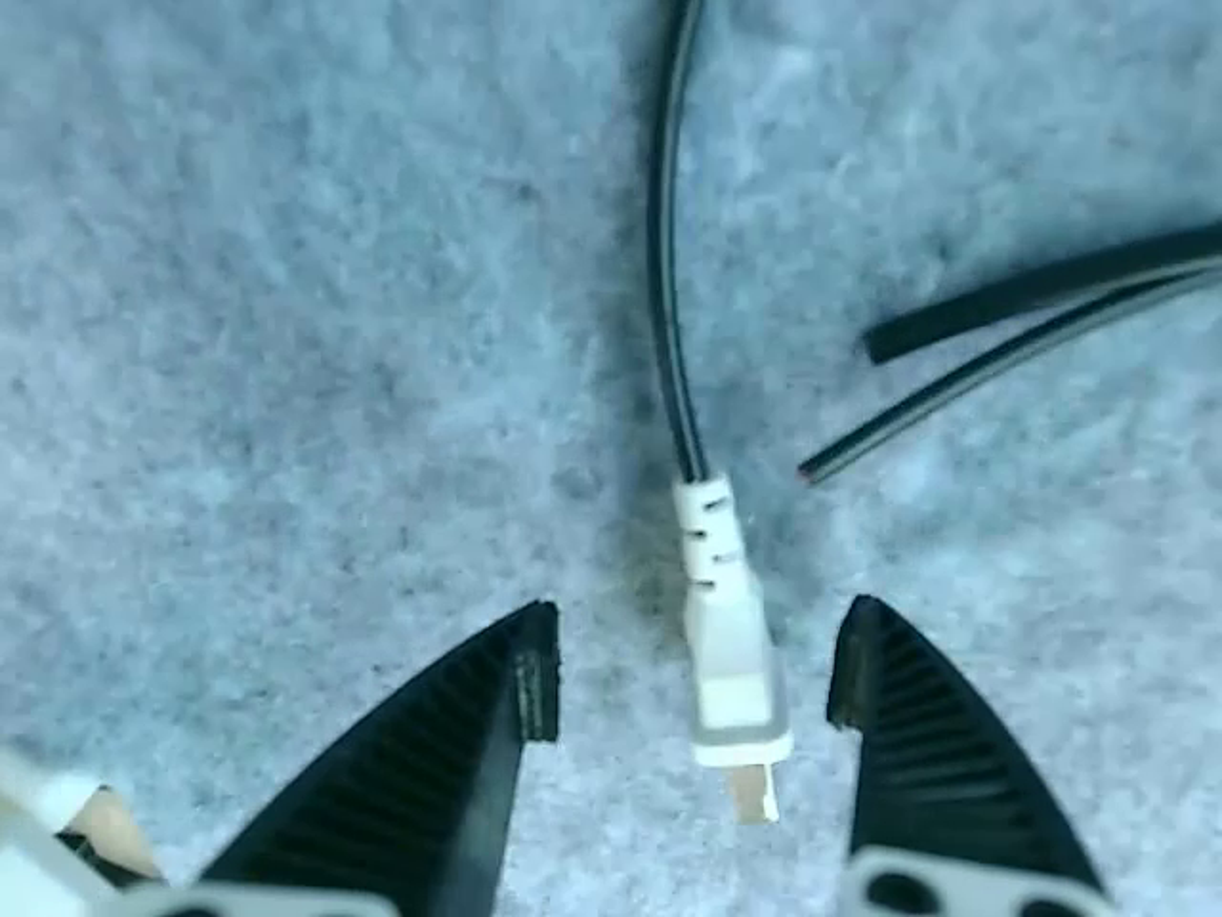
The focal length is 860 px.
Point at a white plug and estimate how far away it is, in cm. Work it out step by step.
Position in the image: (739, 736)
Edges: (692, 652), (772, 646)
Size in pixels = √((772 - 692)² + (652 - 646)²) = 80 px
Real size ≈ 1.2 cm
Distance = focal length · real size / size in pixels = 860 · 1.2 / 80 = 12.9 cm
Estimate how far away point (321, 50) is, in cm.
10.1
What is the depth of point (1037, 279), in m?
0.106
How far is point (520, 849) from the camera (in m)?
0.165
